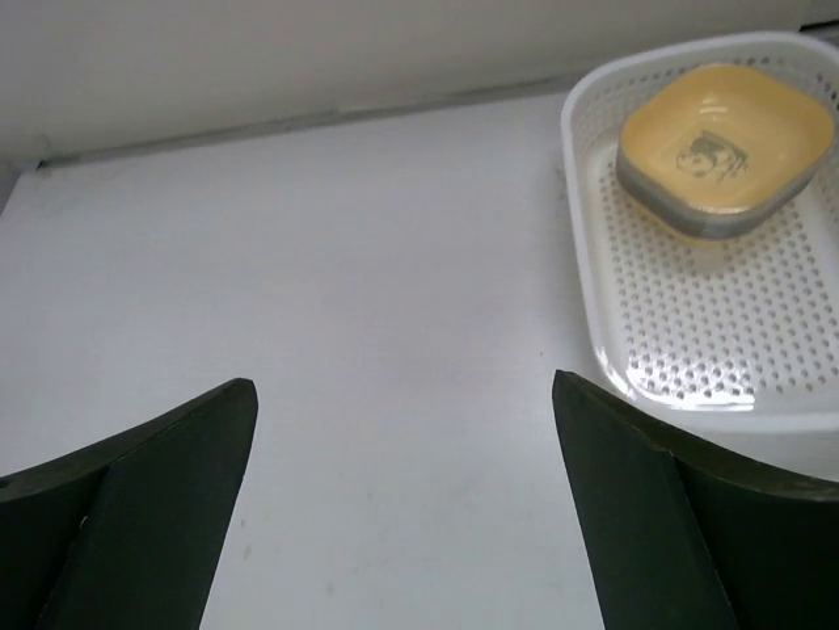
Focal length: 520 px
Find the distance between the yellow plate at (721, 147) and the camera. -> 45.4 cm
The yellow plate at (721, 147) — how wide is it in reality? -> 15.3 cm
